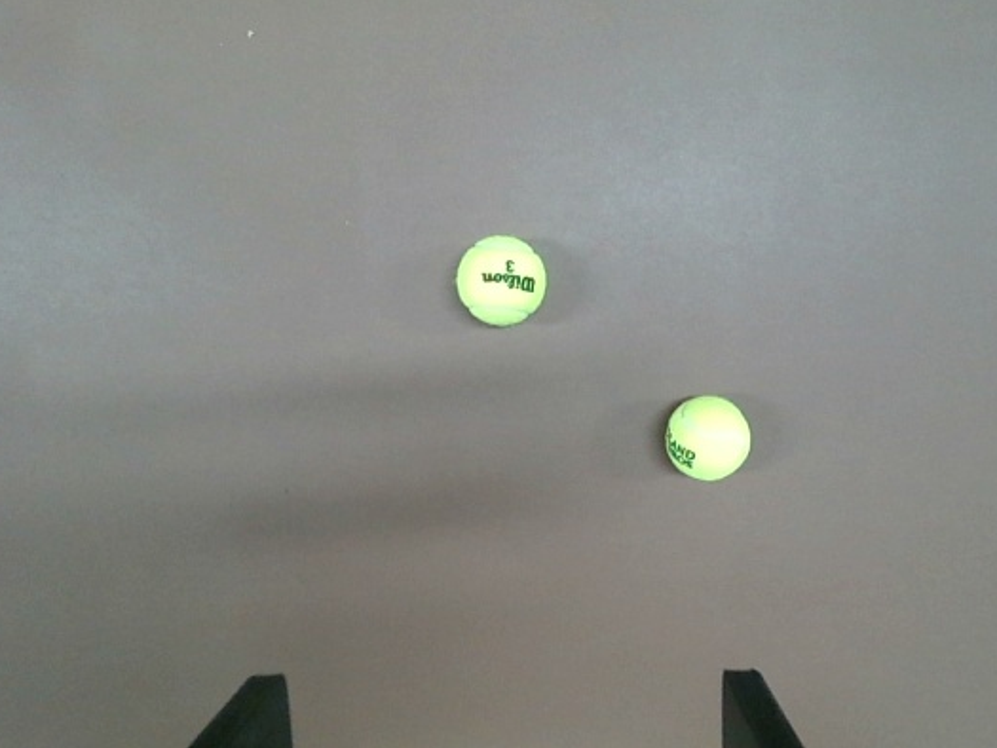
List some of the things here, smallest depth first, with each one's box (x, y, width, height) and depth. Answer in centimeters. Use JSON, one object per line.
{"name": "yellow tennis ball", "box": [456, 235, 91, 92], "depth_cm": 54.2}
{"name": "yellow tennis ball", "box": [665, 395, 87, 85], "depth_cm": 56.9}

